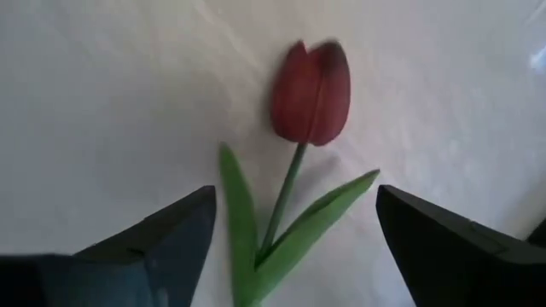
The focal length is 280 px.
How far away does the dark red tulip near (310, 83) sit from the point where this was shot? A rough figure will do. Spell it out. fourteen centimetres
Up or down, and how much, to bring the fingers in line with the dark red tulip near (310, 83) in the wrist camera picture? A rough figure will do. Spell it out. four centimetres up
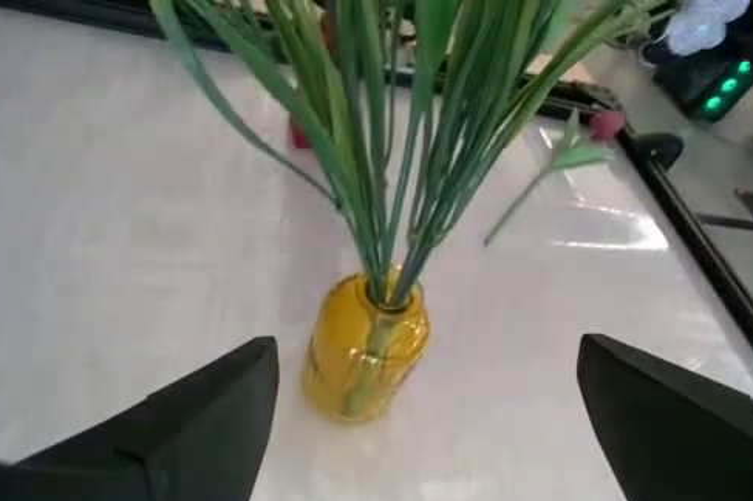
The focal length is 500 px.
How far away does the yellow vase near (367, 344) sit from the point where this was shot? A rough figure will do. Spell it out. twenty-five centimetres
